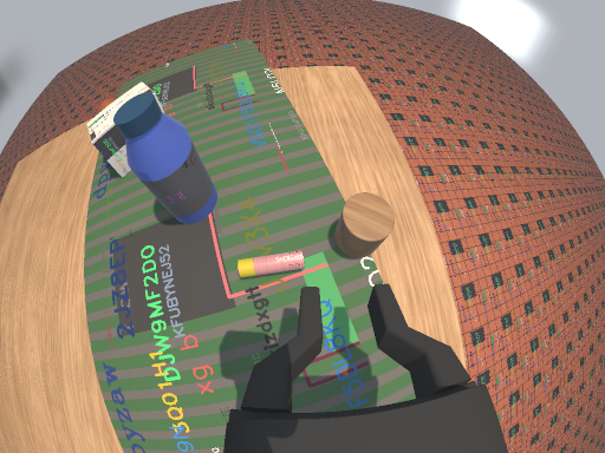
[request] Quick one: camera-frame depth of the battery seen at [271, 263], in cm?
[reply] 17.3 cm
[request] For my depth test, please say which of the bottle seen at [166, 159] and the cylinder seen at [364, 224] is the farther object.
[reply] the cylinder
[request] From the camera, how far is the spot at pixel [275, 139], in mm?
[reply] 243 mm
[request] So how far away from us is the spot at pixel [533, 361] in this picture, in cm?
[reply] 62.9 cm
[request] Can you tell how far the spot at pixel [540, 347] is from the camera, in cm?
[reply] 65.3 cm
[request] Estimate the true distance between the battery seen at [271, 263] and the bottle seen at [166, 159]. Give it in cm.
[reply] 10.4 cm
